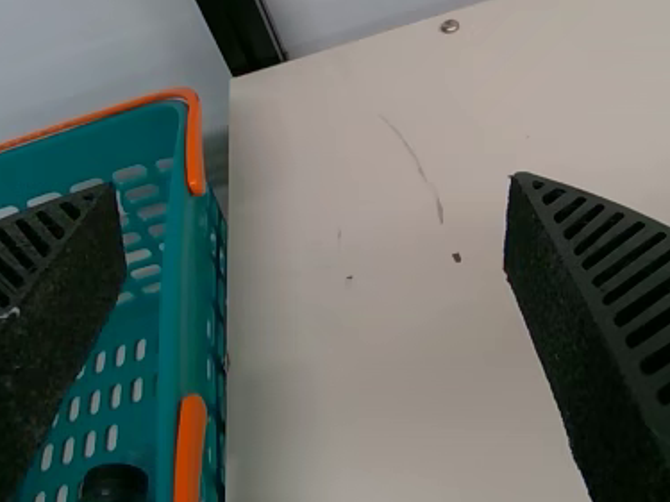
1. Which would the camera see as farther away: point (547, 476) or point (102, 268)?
point (547, 476)
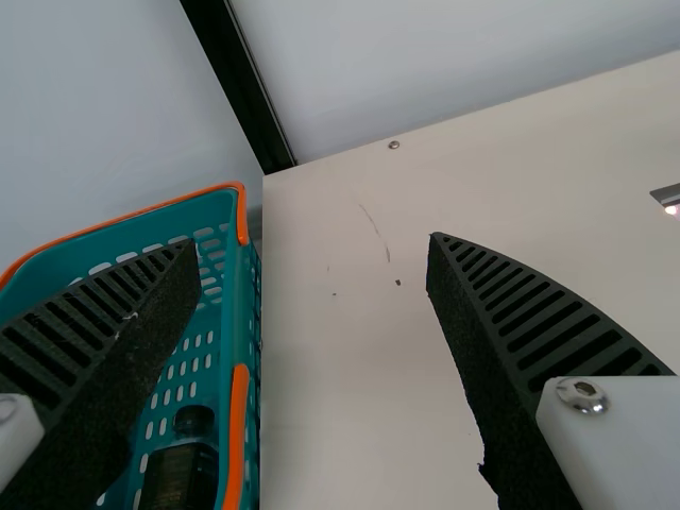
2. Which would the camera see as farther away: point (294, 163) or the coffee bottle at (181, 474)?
point (294, 163)
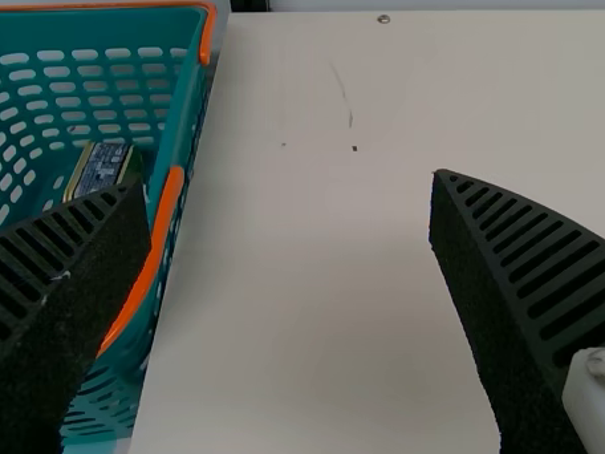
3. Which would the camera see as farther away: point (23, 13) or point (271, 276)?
point (23, 13)
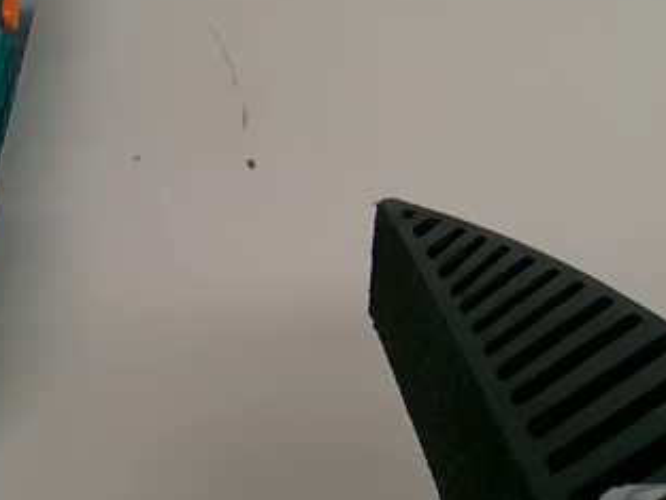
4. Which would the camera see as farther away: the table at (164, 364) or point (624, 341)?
the table at (164, 364)
